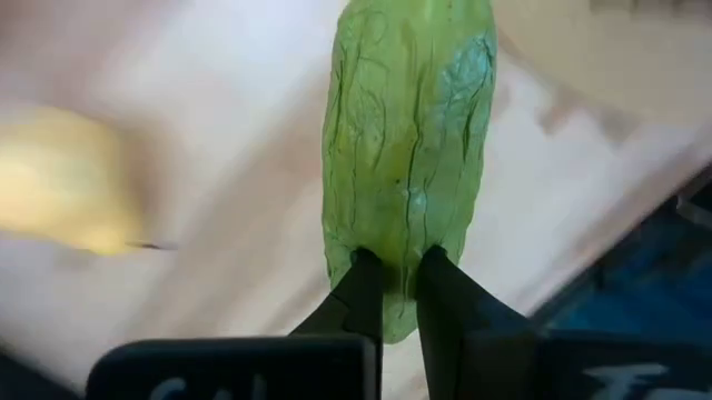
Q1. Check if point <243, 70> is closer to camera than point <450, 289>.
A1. No.

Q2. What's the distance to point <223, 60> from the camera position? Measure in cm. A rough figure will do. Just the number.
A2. 22

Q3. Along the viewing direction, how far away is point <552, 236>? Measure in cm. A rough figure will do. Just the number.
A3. 26

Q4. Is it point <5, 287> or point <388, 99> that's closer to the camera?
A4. point <388, 99>

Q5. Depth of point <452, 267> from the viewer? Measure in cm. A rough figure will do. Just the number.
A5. 9

